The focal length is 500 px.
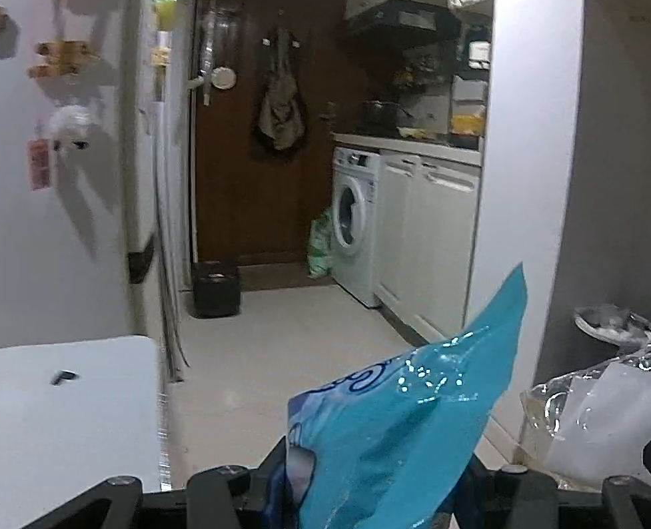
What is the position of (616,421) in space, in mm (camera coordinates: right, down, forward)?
(130, 67, 186)

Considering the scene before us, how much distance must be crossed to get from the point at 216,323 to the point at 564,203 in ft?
5.925

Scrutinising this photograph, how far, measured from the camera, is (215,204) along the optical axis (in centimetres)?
311.6

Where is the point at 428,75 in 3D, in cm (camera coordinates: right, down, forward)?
(59.0, -115.5, 281.2)

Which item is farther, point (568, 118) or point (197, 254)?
point (197, 254)

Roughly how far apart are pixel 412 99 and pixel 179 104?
1449 millimetres

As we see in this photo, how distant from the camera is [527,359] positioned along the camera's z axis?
4.526 feet

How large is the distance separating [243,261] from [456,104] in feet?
5.485

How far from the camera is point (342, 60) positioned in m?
3.137

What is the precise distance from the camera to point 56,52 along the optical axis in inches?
33.20

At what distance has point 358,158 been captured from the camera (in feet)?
8.860

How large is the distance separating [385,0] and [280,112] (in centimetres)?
99.8

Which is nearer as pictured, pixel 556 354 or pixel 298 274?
pixel 556 354

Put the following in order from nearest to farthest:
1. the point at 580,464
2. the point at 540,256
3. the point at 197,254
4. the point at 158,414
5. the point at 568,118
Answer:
the point at 580,464 < the point at 158,414 < the point at 568,118 < the point at 540,256 < the point at 197,254

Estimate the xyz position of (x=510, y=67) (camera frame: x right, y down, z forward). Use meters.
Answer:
(0.558, -0.634, 1.397)

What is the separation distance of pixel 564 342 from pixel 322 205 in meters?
2.232

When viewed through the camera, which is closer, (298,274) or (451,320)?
(451,320)

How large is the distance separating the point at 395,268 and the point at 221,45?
1.790 m

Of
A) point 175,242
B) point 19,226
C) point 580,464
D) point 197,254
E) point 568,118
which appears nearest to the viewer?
point 580,464

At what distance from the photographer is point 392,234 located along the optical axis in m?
2.368

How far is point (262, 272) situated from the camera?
323.7 cm

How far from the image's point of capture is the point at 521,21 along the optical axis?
1.307m

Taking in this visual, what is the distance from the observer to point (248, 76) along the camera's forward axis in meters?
2.978
